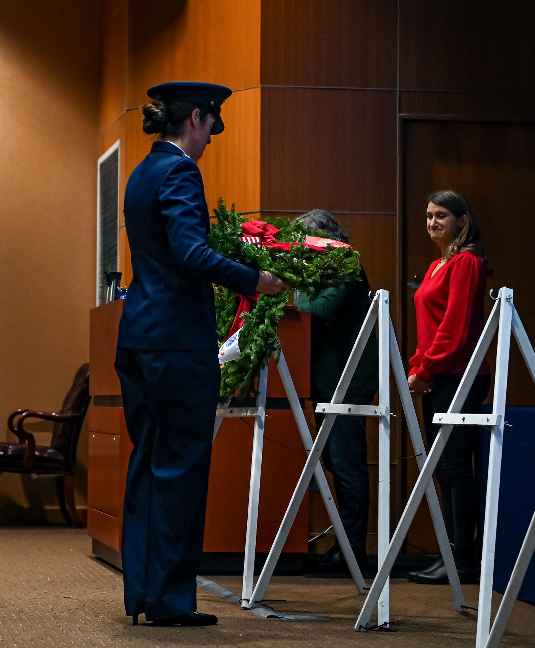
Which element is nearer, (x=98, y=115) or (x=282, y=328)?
(x=282, y=328)

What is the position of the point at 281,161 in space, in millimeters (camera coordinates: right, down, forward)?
(74, -833, 8434)

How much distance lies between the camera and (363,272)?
686cm

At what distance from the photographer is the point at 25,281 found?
1114 cm

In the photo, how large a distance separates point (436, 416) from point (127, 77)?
253 inches

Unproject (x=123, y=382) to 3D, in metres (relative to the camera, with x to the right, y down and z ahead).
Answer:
(-0.43, 0.17, 4.87)

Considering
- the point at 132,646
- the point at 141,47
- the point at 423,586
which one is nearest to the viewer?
the point at 132,646

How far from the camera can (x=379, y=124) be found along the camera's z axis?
8.54 metres

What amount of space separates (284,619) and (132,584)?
59 cm

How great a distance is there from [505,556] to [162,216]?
2.01 m

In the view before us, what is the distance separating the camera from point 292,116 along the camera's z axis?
8481mm

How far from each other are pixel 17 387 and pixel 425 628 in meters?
6.47

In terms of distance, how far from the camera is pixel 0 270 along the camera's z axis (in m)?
11.1

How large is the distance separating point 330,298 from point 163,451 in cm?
230

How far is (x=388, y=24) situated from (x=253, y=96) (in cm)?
81

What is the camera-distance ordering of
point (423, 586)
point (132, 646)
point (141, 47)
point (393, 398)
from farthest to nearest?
point (141, 47) > point (393, 398) > point (423, 586) > point (132, 646)

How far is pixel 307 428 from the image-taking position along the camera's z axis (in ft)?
18.1

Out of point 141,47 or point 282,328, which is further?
point 141,47

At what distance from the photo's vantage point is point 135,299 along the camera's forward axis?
4751mm

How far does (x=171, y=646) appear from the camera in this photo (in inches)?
169

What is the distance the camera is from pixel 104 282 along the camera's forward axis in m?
10.8

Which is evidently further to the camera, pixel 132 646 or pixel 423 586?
pixel 423 586

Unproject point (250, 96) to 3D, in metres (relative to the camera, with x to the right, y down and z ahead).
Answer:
(-0.09, -1.18, 8.52)
